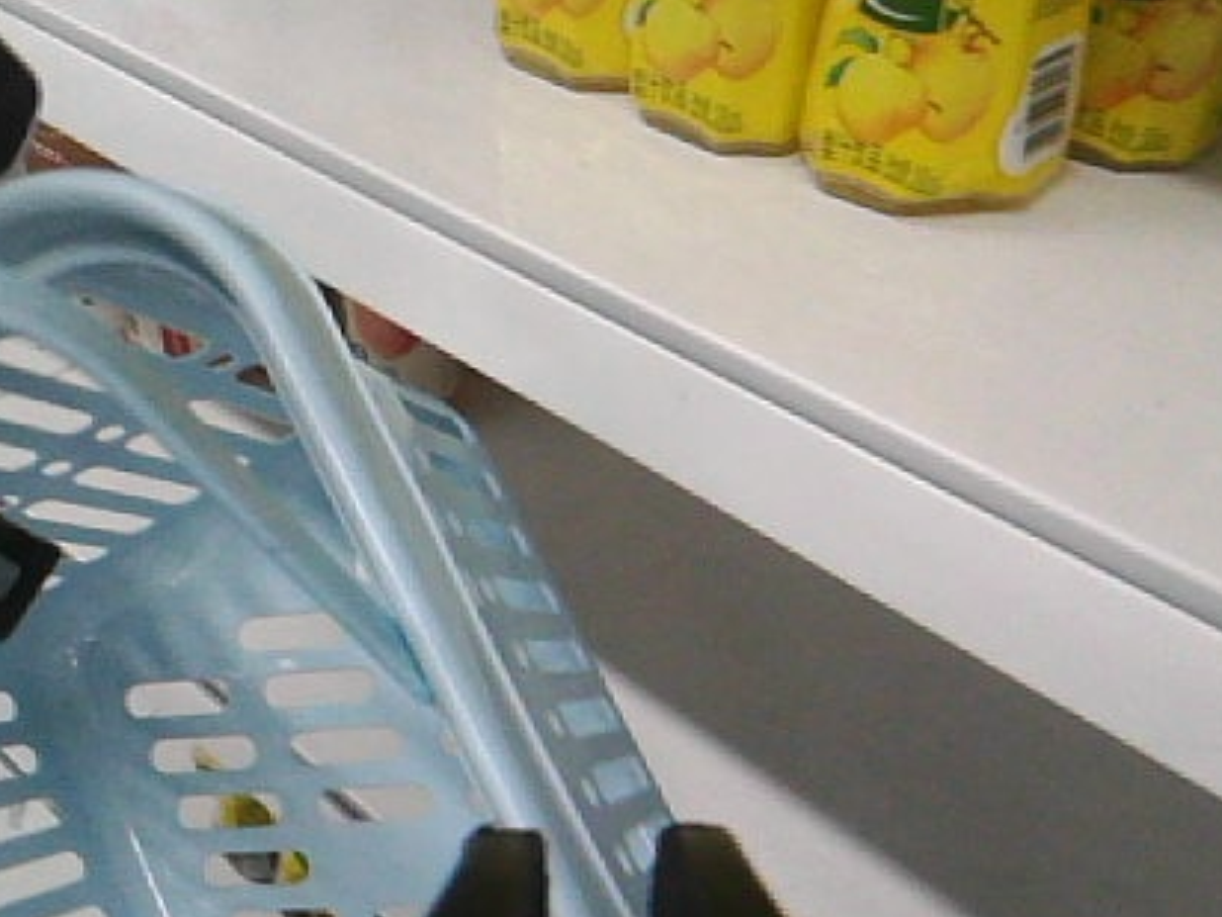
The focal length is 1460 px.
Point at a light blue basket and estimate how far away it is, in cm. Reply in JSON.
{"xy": [16, 912], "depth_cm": 30.9}
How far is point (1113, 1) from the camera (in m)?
0.38
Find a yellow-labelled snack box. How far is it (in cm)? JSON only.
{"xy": [728, 4], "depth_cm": 38.0}
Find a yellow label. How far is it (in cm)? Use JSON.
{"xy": [944, 72], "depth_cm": 35.2}
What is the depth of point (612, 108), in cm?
43.1
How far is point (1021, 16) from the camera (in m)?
0.34
